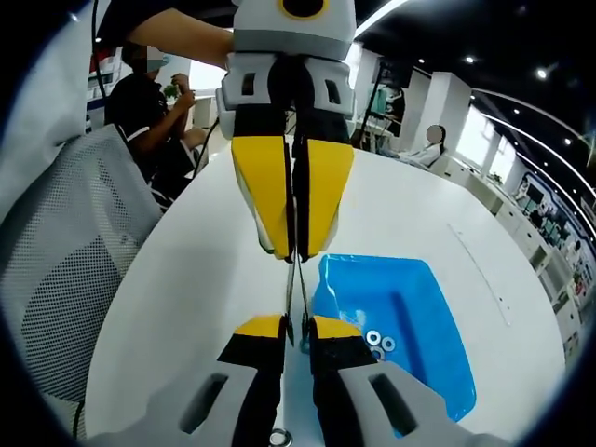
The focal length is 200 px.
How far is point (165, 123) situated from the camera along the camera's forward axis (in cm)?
60.2

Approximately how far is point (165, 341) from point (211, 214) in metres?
0.183

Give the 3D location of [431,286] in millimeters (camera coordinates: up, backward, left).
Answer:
(-61, -166, -136)

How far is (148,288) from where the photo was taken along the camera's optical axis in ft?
0.492

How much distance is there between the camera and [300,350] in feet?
0.470

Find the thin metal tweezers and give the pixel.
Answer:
[290, 294]

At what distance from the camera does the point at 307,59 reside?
0.308ft

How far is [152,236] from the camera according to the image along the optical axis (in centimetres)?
20.3

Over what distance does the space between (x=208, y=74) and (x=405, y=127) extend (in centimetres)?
447.6

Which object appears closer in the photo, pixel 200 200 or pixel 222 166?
pixel 200 200

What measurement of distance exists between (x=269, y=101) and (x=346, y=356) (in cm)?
11.6

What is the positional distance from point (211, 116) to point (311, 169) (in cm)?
429.6

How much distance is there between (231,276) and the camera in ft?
0.625

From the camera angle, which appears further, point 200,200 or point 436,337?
point 200,200

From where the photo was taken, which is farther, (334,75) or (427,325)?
(427,325)

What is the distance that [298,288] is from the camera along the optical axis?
0.640ft

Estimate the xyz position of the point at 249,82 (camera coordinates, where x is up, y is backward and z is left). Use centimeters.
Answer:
(7.6, -8.0, 2.7)

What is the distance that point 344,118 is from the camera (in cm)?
8.6

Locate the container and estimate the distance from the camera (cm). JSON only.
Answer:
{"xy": [410, 302], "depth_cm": 18.4}
